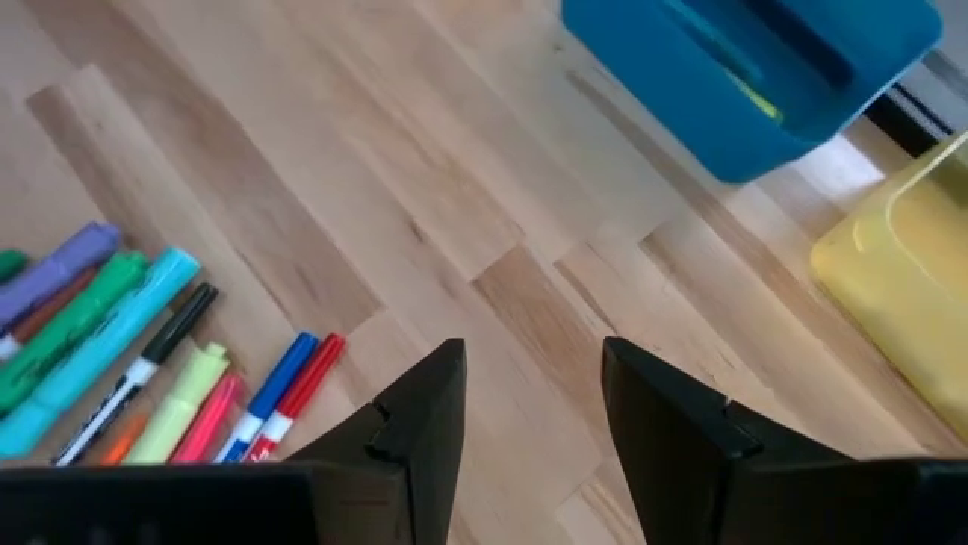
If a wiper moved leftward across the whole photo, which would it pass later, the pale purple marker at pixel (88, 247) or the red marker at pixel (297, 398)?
the pale purple marker
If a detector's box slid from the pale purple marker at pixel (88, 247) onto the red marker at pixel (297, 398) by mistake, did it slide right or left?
right
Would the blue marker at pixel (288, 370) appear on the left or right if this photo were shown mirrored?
right
